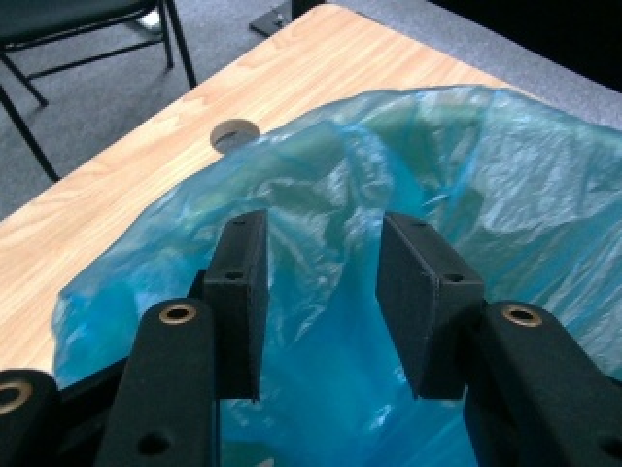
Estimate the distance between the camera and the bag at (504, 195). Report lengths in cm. 14.3
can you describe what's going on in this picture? a black two-fingered gripper is held open over a translucent blue plastic bag, which is spread open on a light wood-look table. behind it there's a grey carpeted floor, with part of a dark chair in the upper left.
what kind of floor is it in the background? grey carpet
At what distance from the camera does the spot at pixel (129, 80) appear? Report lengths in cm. 133.5
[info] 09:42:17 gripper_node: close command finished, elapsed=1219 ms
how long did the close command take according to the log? the log says it took 1219 ms.
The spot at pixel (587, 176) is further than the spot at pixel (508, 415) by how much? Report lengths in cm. 8.1
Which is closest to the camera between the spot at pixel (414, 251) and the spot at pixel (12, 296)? spot at pixel (414, 251)
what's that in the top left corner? it's part of a dark chair with thin black legs.
